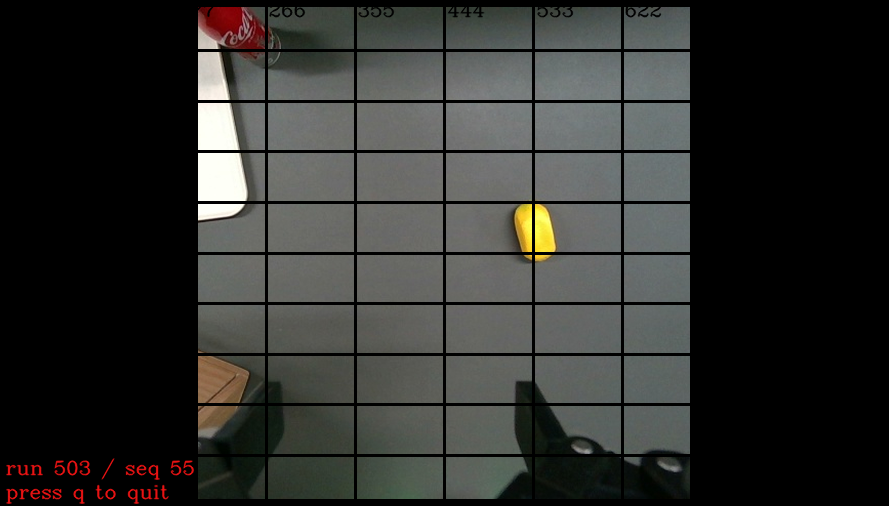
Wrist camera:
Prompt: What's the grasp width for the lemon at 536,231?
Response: 4.9 cm

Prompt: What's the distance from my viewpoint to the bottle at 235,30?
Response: 41.4 cm

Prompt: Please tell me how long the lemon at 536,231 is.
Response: 8.3 cm

